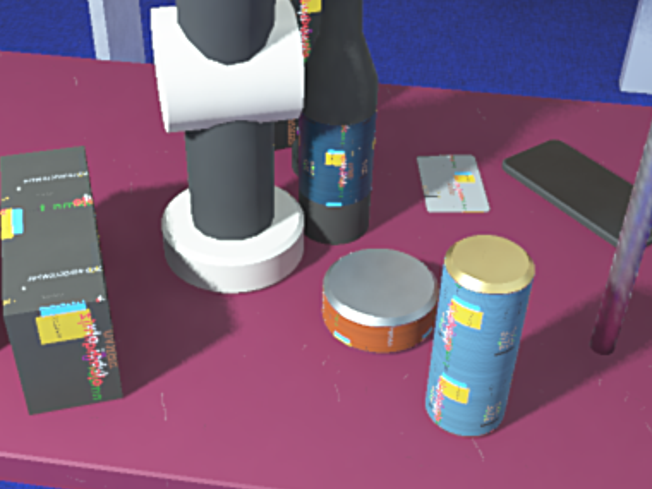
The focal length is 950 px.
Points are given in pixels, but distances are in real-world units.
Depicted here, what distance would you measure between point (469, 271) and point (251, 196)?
0.213 meters

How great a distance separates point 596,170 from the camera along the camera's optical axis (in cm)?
85.8

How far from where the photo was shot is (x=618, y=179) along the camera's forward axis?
849mm

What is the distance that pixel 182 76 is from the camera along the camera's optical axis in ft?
2.028

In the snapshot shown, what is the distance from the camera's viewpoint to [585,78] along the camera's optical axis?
253.5 cm

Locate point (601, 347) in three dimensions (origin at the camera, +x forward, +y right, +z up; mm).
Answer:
(685, 198, -74)

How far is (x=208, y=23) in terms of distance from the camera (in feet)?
1.956

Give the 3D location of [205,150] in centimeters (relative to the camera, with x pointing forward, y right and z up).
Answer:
(67.6, -8.7, 6.8)

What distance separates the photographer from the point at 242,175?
68.8cm

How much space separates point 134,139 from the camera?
0.895m

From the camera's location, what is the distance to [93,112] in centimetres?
93.2

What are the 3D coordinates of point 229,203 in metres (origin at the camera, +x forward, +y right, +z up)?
(0.701, -0.072, 0.031)

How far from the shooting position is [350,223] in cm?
76.9
